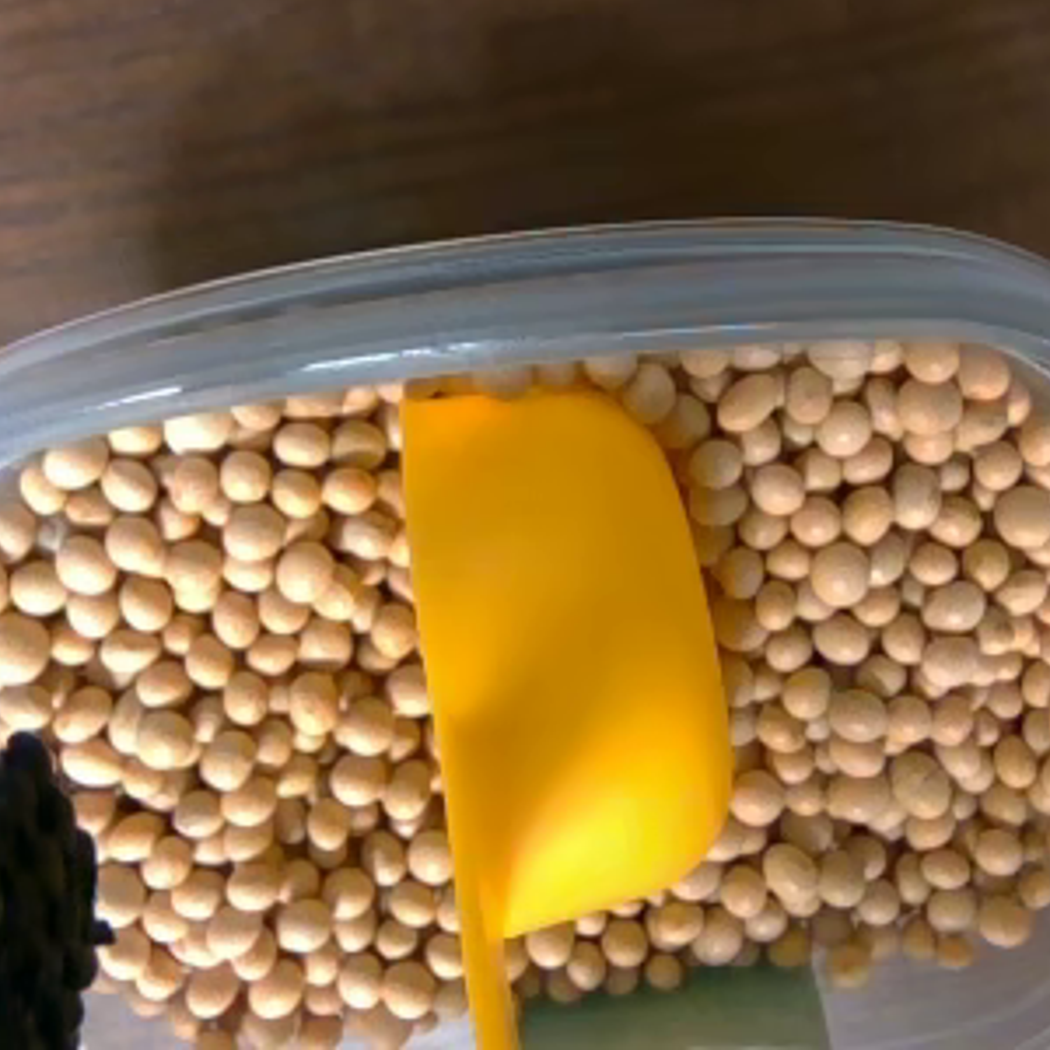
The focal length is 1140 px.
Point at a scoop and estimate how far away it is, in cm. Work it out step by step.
Position in the image: (561, 670)
Edge pixels: (533, 386), (605, 909)
Size in pixels = sqrt((605 - 533)^2 + (909 - 386)^2) = 528 px
Actual size ≈ 6.5 cm
Distance = focal length * actual size / size in pixels = 1140 * 6.5 / 528 = 14.0 cm
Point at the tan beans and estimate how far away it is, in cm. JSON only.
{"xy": [904, 596], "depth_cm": 14.6}
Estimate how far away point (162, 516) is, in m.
0.135
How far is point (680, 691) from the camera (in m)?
0.134
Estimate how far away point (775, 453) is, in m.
0.139
